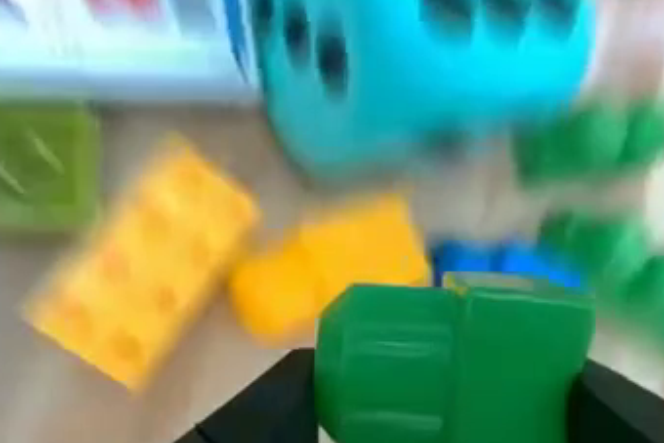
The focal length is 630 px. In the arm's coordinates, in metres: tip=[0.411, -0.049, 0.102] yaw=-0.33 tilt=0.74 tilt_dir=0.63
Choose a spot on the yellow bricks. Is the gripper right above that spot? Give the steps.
Yellow bricks: at (143, 264)
Spot straight below the gripper: (439, 379)
Error right in the picture: about -0.040 m
Error up in the picture: about 0.035 m
Picture right, in the arm's axes = (cos(yaw), sin(yaw)) = (cos(-0.33), sin(-0.33)) = (0.946, -0.324)
Picture up, in the arm's axes = (-sin(yaw), cos(yaw)) = (0.324, 0.946)
Move = error right * picture right + error up * picture up = -0.040 * (0.946, -0.324) + 0.035 * (0.324, 0.946) = (-0.026, 0.046) m
Target = tip + move = (0.411, -0.049) + (-0.026, 0.046) = (0.385, -0.003) m
Length of the move = sqrt((-0.026)^2 + 0.046^2) = 0.053 m
Lined up (within 0.02 m)? 0.053 >= 0.02, so no
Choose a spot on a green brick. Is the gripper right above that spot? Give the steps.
Green brick: at (440, 440)
Spot straight below the gripper: (439, 379)
Error right in the picture: about -0.009 m
Error up in the picture: about -0.010 m
Picture right, in the arm's axes = (cos(yaw), sin(yaw)) = (cos(-0.33), sin(-0.33)) = (0.946, -0.324)
Picture up, in the arm's axes = (-sin(yaw), cos(yaw)) = (0.324, 0.946)
Move = error right * picture right + error up * picture up = -0.009 * (0.946, -0.324) + (-0.010) * (0.324, 0.946) = (-0.012, -0.007) m
Target = tip + move = (0.411, -0.049) + (-0.012, -0.007) = (0.399, -0.056) m
Length of the move = sqrt((-0.012)^2 + (-0.007)^2) = 0.014 m
Lined up (within 0.02 m)? 0.014 < 0.02, so yes
